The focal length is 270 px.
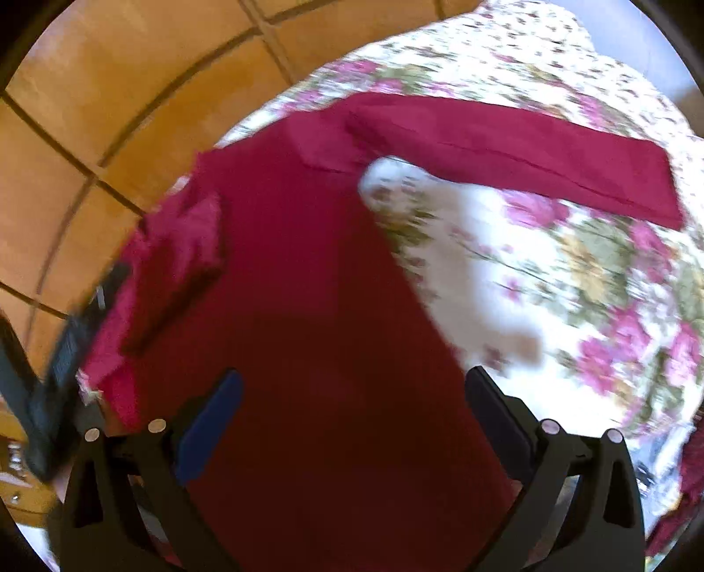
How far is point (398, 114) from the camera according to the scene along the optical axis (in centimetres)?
18.6

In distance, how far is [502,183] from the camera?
0.17 m

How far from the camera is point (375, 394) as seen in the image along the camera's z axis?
0.479 feet

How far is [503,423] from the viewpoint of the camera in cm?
7.3

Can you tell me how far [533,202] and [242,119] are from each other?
0.48m

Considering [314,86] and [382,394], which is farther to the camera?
[314,86]

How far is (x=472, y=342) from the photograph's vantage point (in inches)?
5.85

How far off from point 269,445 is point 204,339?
0.316 feet

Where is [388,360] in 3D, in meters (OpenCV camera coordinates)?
(0.021, 0.038, 0.154)

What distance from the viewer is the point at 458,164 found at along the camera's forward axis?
17.9cm

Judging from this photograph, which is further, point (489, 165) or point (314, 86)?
point (314, 86)

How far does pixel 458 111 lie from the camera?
18.4cm

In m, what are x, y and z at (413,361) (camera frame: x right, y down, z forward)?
(0.035, 0.038, 0.151)

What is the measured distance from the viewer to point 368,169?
0.734 ft

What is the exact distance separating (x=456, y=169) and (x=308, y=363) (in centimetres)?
17.7

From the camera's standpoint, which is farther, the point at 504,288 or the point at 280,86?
the point at 280,86

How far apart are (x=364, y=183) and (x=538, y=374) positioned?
19.9 centimetres
